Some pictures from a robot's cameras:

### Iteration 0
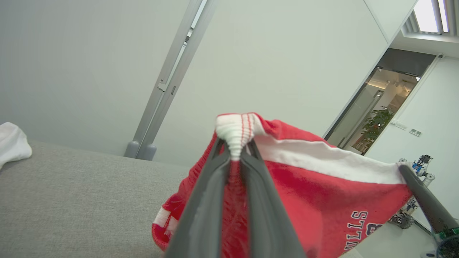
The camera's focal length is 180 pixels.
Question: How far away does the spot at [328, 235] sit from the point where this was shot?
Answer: 7.3 inches

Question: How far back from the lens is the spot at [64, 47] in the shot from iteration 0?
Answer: 18.9 inches

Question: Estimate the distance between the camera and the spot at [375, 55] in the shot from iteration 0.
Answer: 39.7 inches


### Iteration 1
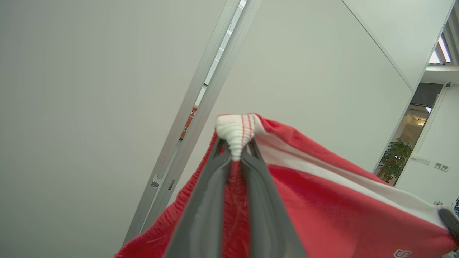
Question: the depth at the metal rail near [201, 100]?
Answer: 19.1 inches


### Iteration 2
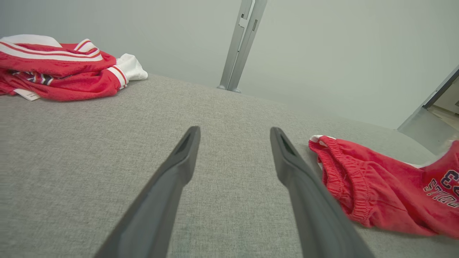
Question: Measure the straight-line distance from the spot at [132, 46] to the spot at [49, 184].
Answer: 23.4 inches

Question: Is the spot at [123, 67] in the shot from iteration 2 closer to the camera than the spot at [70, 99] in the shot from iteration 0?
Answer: yep

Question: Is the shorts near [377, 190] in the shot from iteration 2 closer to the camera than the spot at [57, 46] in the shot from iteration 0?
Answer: yep

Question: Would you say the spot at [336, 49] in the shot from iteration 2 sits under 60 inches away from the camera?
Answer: yep

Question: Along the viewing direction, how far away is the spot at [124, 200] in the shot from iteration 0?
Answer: 11.5 inches

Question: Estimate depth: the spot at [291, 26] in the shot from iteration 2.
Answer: 23.7 inches

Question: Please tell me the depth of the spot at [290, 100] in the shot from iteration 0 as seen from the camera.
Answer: 35.3 inches

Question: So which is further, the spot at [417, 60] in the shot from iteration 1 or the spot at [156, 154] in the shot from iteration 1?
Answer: the spot at [417, 60] in the shot from iteration 1

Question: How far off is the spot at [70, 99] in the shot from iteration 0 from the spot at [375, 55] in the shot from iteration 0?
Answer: 58.5 inches

